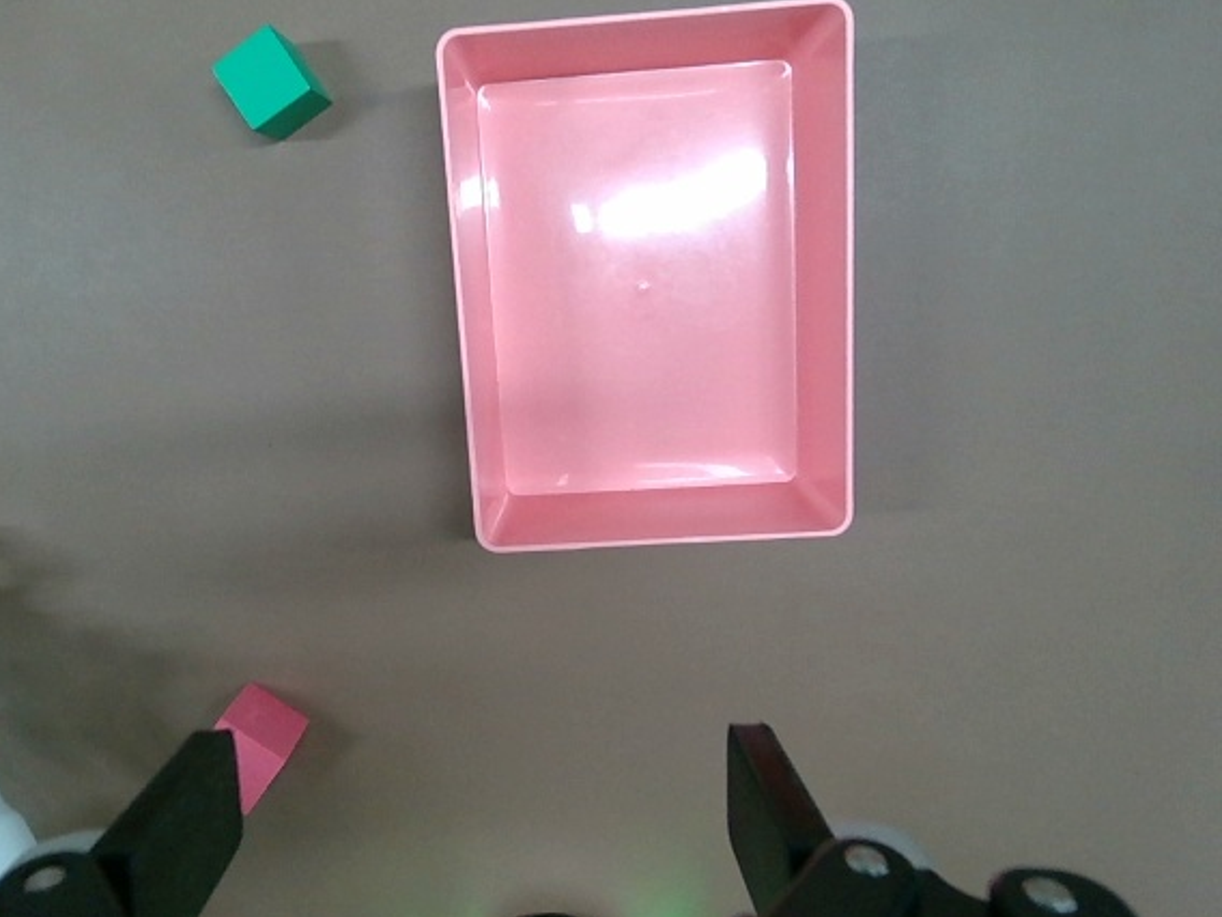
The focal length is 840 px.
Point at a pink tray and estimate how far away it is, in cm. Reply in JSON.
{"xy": [650, 166], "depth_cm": 58.2}
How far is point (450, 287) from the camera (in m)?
0.610
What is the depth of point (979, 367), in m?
0.597
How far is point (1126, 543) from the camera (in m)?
0.617
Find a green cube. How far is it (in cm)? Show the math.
Position in the image: (267, 80)
Endpoints: (236, 108), (305, 60)
Span in pixels = √((305 - 236)² + (108 - 60)²) = 84 px
True span ≈ 5.5 cm
Depth = focal length · true span / span in pixels = 840 · 5.5 / 84 = 55.0 cm
